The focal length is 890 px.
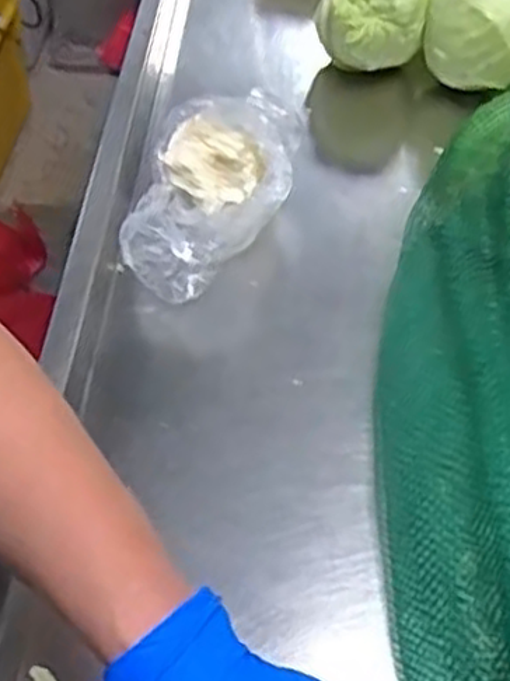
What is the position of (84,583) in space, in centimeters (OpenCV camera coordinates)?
(-6.7, 9.5, 34.6)

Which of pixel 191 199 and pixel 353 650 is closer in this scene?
pixel 353 650

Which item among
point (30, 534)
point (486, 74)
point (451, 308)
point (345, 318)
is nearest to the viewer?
point (30, 534)

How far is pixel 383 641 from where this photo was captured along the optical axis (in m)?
0.518

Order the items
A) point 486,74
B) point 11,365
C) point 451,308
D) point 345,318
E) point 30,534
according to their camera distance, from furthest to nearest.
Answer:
1. point 486,74
2. point 345,318
3. point 451,308
4. point 11,365
5. point 30,534

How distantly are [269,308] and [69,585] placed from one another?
0.397 m

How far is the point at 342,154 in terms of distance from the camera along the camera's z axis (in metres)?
0.870

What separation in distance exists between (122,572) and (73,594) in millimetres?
21

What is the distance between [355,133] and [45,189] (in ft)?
4.046

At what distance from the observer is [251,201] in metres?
0.718

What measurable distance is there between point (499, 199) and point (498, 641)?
1.025 ft

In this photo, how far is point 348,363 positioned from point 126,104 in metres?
0.337

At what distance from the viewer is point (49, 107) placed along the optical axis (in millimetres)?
2088

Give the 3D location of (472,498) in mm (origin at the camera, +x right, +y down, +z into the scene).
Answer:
(125, 90, 501)

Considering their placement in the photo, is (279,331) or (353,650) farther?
(279,331)

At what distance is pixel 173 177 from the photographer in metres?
0.746

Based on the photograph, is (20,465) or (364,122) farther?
(364,122)

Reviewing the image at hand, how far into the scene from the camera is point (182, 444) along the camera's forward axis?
1.997ft

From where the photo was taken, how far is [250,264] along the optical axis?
0.739 m

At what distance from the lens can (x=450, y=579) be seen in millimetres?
502

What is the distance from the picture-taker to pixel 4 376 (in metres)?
0.385

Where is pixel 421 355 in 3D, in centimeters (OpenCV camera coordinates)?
(11.1, 1.0, 59.2)

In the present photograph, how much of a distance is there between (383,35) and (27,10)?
50.98 inches
